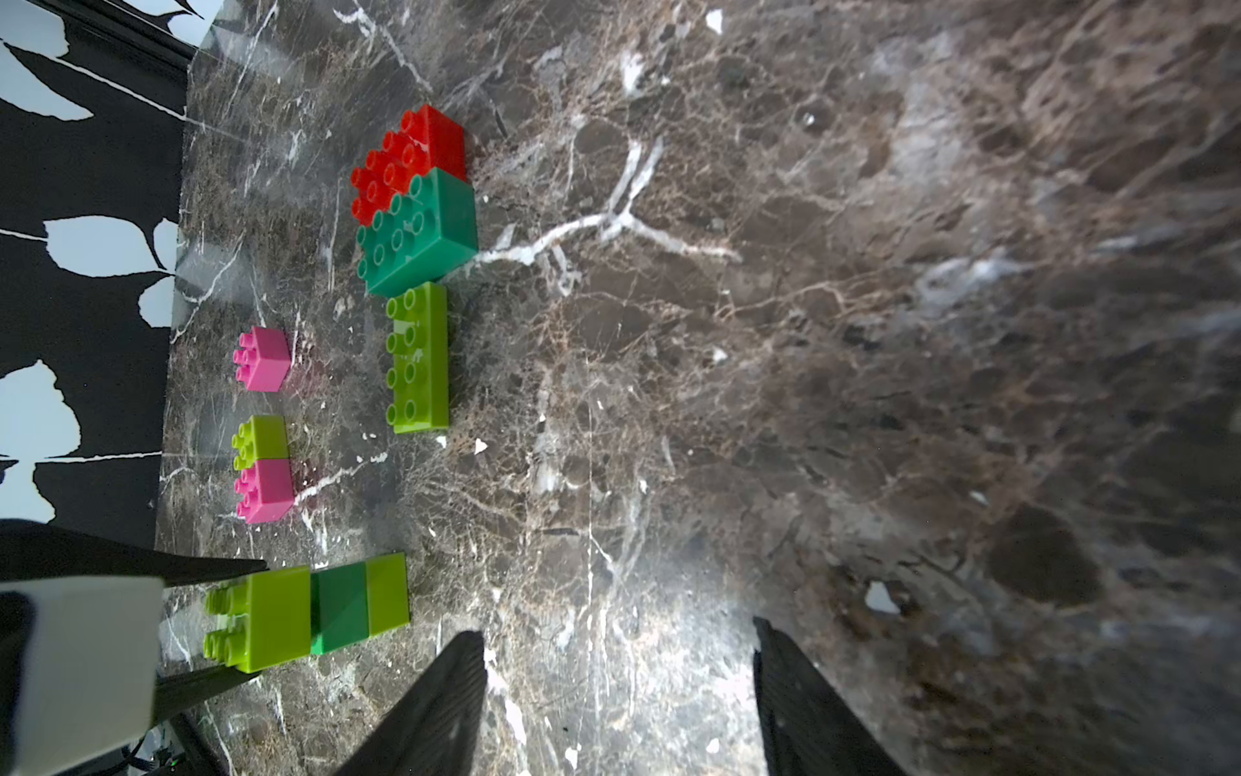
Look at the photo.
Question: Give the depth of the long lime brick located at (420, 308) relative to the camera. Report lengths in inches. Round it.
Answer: About 8 inches.

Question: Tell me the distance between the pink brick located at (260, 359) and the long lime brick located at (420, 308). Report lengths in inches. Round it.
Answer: About 7 inches.

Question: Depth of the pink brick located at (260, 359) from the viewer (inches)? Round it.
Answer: About 12 inches.

